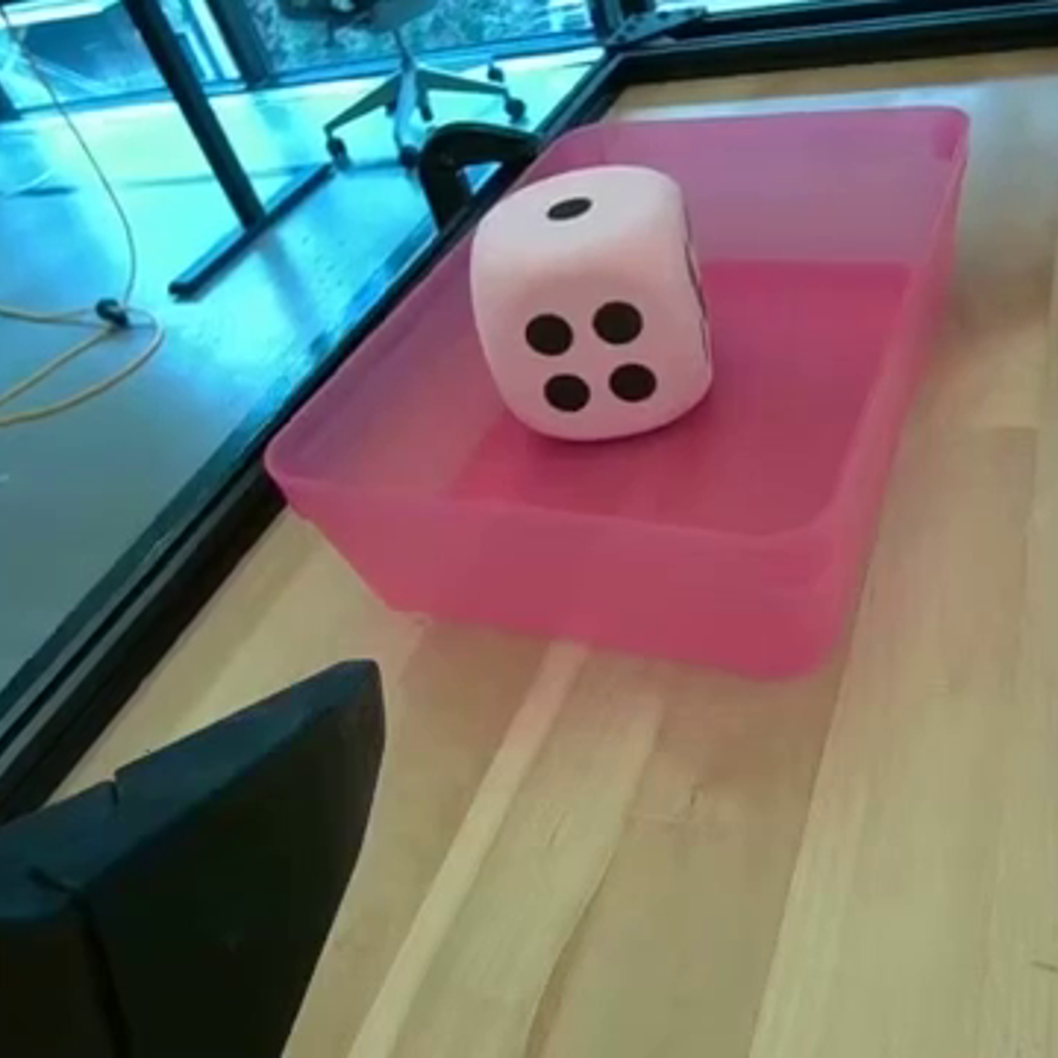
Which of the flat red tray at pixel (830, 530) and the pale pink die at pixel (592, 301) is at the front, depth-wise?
The flat red tray is closest.
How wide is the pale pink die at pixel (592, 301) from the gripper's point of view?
Probably around 79 millimeters.
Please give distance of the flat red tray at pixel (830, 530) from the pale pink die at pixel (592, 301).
Best guess: 136 millimeters.
